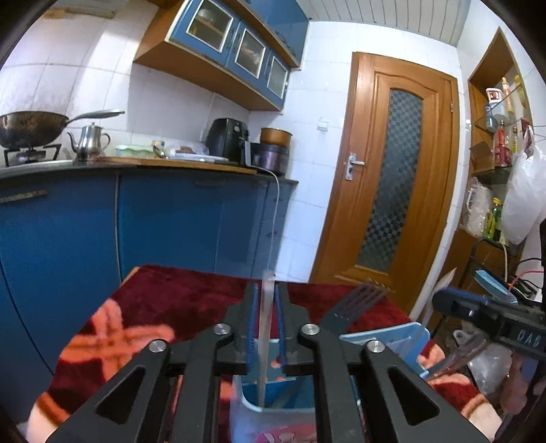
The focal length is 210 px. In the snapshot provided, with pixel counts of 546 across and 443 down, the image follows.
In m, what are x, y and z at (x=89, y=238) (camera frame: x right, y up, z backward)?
(-0.464, -0.012, -0.399)

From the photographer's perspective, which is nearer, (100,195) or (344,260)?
(100,195)

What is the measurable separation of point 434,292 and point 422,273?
4.698 ft

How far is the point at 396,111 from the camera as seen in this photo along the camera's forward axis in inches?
41.06

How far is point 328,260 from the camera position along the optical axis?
142.0 cm

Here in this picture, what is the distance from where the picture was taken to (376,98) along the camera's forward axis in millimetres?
1063

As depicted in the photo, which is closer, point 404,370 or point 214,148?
point 404,370

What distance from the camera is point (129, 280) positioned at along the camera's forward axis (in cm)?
30.8

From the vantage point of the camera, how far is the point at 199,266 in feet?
2.79

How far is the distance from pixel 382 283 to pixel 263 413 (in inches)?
58.74

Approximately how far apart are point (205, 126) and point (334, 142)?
89.2cm

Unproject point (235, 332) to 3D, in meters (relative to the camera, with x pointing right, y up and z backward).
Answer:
(-0.014, -0.041, -0.079)

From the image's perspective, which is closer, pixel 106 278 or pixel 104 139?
pixel 106 278

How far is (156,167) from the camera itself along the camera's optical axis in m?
0.54

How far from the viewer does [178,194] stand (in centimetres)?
64.9

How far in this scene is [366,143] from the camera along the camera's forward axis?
1.17m

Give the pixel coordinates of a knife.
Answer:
(264, 341)

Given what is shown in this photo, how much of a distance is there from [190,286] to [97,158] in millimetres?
729
